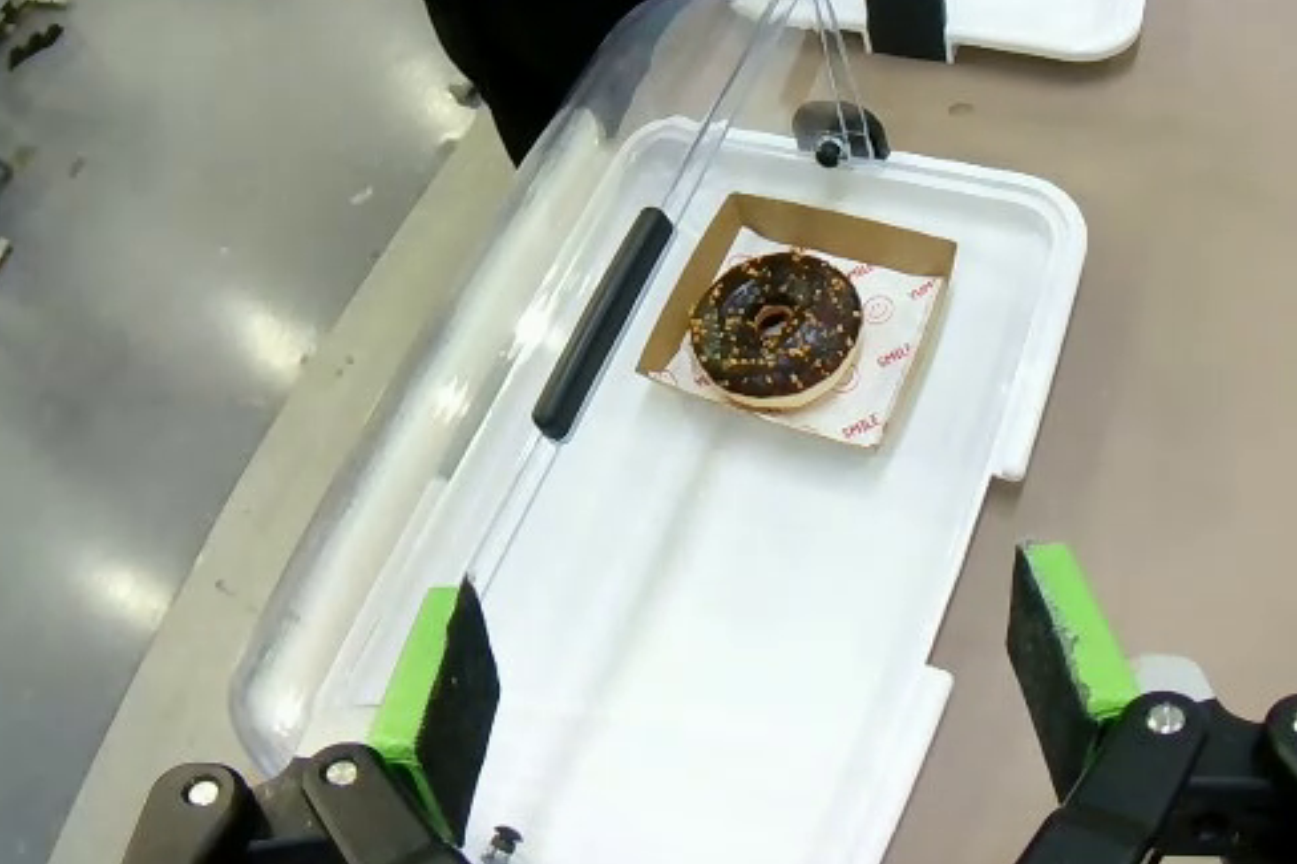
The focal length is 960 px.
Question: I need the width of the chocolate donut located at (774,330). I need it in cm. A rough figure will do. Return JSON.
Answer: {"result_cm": 9}

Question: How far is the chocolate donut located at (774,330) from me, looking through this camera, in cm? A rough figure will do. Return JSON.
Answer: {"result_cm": 51}

